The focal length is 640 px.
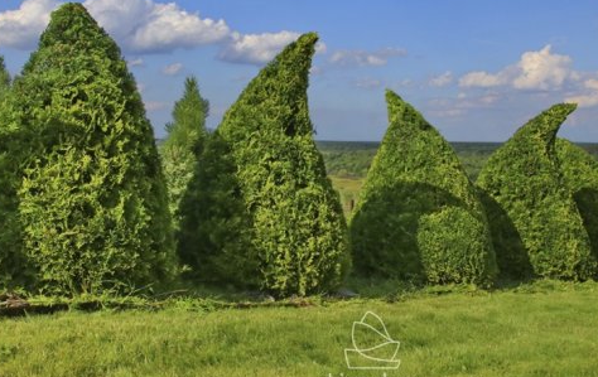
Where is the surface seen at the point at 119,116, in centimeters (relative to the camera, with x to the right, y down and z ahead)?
(-211, -85, 761)

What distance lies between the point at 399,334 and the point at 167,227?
9.91ft

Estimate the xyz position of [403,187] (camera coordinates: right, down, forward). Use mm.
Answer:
(1864, -22, 11377)

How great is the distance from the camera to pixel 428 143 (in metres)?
11.5

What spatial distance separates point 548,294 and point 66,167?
8395 millimetres

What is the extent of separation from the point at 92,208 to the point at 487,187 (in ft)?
27.8

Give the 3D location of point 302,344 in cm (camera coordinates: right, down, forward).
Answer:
(3, 149, 615)

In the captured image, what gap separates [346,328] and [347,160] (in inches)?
1545

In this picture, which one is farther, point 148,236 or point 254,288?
point 254,288

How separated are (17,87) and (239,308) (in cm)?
369

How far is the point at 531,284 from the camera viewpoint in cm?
1225

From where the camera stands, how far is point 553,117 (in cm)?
1293

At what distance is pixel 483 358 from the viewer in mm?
6174

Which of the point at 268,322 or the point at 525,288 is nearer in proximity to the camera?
the point at 268,322

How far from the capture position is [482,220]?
37.0 feet

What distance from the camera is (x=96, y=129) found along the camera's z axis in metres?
7.54

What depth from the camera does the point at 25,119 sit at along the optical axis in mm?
7515

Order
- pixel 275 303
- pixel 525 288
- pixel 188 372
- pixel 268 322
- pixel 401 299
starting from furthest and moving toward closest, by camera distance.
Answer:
pixel 525 288
pixel 401 299
pixel 275 303
pixel 268 322
pixel 188 372

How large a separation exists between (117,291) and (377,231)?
17.6 feet

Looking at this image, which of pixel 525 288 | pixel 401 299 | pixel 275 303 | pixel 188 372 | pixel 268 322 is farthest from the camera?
pixel 525 288

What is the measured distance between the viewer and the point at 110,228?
7.36 meters

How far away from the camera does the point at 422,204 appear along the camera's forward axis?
11.1m
